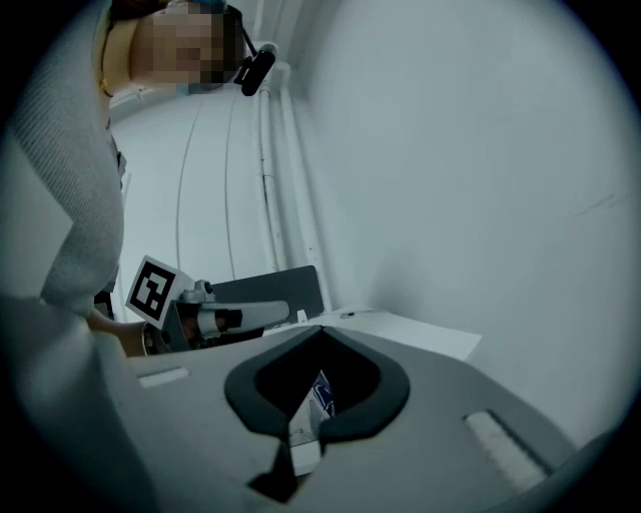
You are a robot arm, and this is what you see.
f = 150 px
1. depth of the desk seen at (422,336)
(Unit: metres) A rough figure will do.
The range from the camera to the desk seen at (422,336) is 0.33 metres.
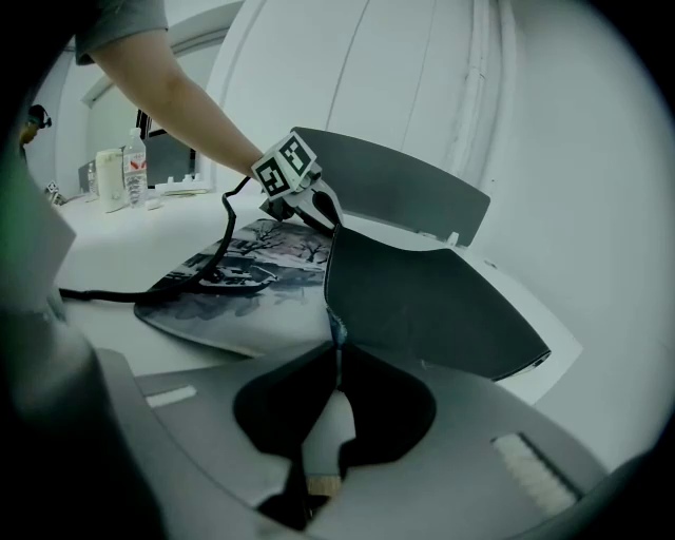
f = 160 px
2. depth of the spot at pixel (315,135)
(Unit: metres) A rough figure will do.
The range from the camera to the spot at pixel (315,135) is 0.43 metres.
